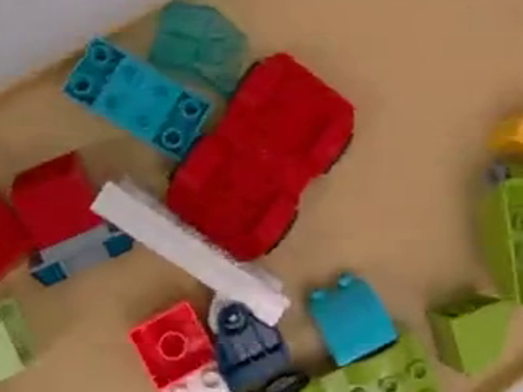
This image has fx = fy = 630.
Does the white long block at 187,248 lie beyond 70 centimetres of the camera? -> no
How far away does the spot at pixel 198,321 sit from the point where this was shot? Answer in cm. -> It's about 30.0 centimetres away.
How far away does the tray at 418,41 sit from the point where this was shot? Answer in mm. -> It's about 348 millimetres away.
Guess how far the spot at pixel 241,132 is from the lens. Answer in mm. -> I'd estimate 306 millimetres.
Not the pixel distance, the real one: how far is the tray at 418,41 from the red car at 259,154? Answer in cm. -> They're about 11.8 centimetres apart.
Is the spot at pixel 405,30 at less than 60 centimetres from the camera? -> yes
